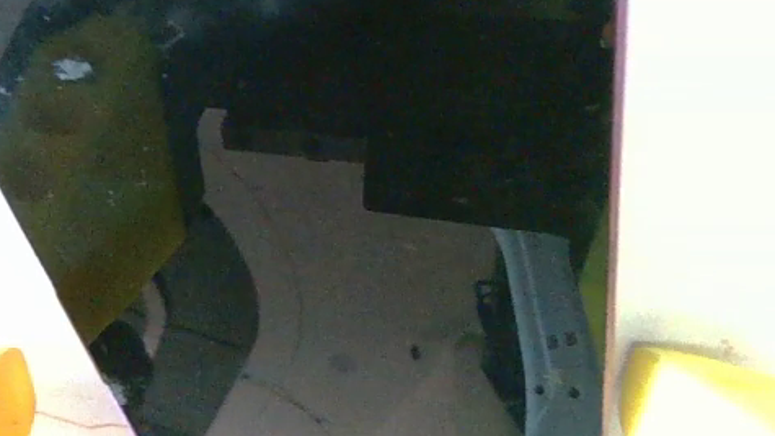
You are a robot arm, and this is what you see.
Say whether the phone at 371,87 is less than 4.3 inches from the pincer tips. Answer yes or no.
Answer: Yes.
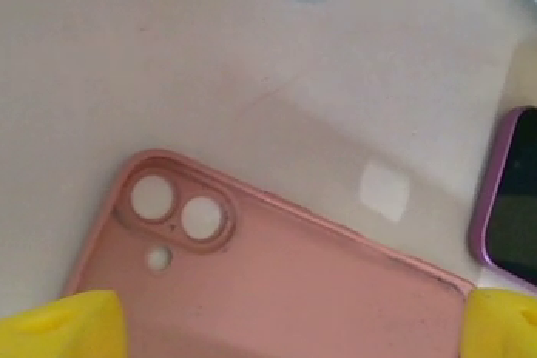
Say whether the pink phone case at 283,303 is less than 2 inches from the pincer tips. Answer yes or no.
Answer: No.
